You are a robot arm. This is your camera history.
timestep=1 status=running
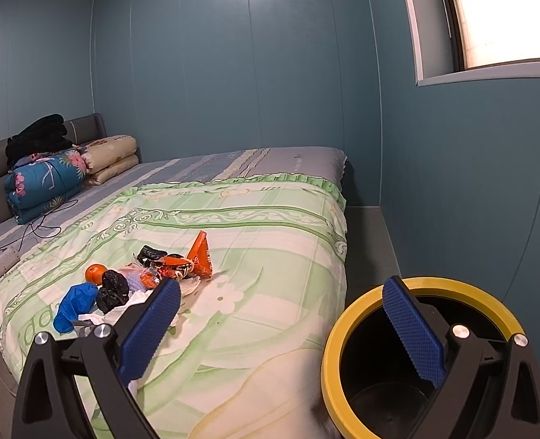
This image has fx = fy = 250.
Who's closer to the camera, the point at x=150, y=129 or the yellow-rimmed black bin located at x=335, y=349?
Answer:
The yellow-rimmed black bin located at x=335, y=349
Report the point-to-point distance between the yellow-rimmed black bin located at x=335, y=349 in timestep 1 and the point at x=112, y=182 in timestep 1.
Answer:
Around 1.89m
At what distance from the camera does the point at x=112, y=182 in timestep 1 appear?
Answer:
Around 1.59m
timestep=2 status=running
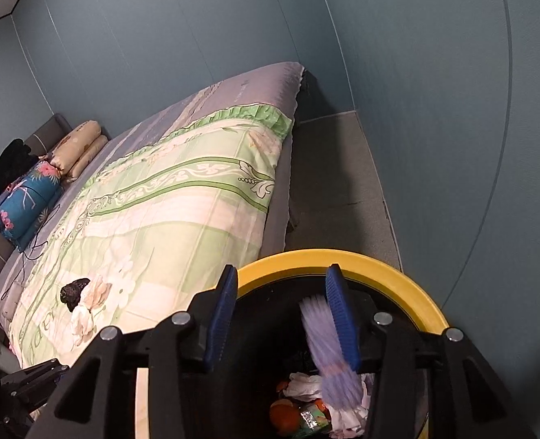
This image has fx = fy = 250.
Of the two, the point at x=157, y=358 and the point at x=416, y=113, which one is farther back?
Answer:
The point at x=416, y=113
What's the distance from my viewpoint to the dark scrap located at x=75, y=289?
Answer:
Around 0.36m
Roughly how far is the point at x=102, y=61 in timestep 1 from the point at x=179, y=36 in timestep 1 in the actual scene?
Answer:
Around 1.03m
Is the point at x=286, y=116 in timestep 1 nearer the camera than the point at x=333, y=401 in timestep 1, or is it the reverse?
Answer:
The point at x=333, y=401 in timestep 1
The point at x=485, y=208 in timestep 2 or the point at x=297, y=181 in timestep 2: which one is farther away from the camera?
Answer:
The point at x=297, y=181 in timestep 2
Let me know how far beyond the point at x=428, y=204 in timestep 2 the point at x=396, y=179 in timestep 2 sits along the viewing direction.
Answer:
Around 0.27m
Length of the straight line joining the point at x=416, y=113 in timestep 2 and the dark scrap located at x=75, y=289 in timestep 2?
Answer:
Around 0.69m
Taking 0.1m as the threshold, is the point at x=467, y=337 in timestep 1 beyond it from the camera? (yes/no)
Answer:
No
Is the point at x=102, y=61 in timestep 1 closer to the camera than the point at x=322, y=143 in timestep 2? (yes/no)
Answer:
No
